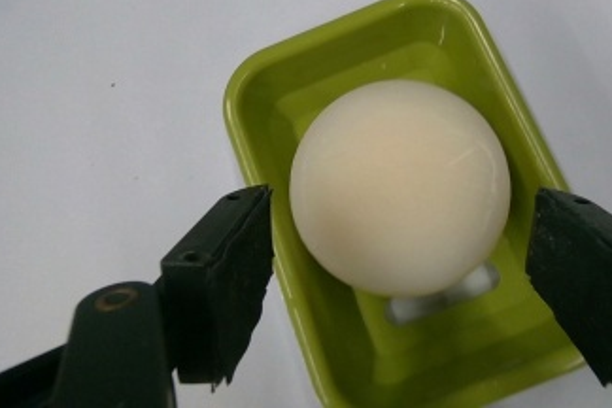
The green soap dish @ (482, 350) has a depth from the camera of 13.0 cm.
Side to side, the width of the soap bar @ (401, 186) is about 6.5 cm.
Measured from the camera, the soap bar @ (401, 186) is 11.2 cm away.
